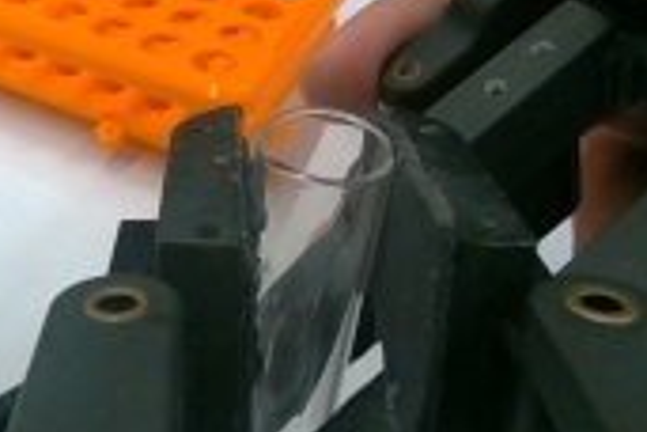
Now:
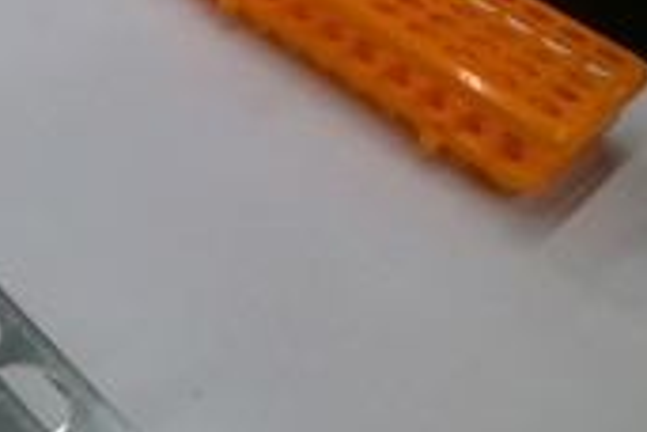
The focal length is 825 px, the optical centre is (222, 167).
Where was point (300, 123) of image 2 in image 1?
out of view
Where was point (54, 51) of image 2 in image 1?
out of view
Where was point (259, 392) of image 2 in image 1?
out of view
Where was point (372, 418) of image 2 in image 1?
out of view
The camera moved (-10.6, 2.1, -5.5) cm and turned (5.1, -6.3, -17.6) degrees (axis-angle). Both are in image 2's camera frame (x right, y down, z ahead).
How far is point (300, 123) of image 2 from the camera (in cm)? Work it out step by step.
In image 1: out of view, so can't triangulate
Depth by eye ≈ 39.9 cm
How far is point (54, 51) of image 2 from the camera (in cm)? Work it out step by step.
In image 1: out of view, so can't triangulate
Depth by eye ≈ 39.8 cm
